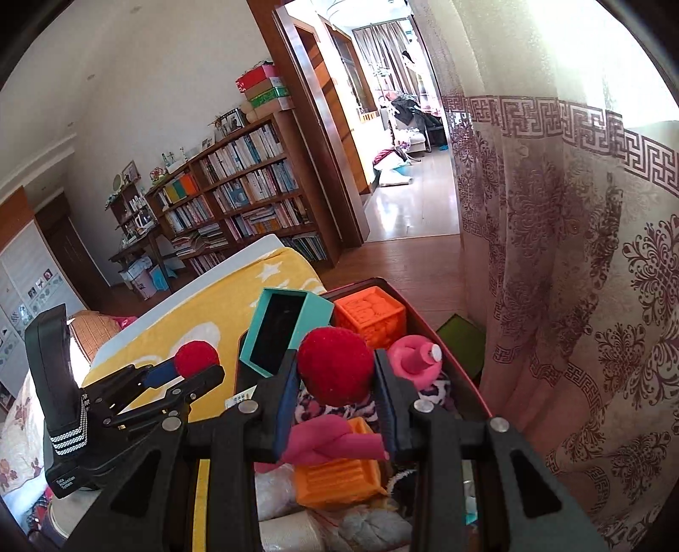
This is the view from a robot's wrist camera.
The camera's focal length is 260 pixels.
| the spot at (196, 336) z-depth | 43.4 cm. |
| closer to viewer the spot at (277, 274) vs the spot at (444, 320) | The spot at (277, 274). |
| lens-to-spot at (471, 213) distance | 72.2 cm. |
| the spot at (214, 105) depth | 137.2 cm. |
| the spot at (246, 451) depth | 6.0 cm. |
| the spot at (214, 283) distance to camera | 57.9 cm. |
